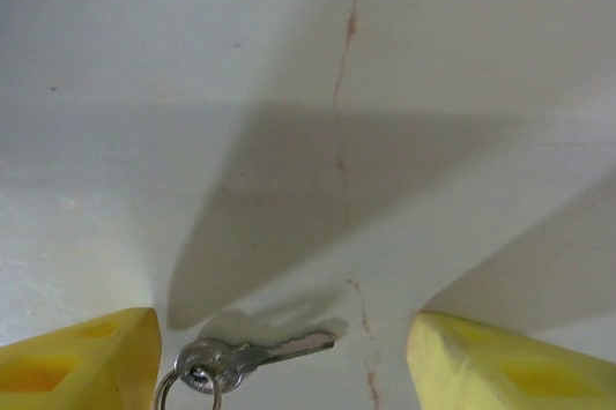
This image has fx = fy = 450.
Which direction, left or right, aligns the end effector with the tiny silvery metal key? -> left
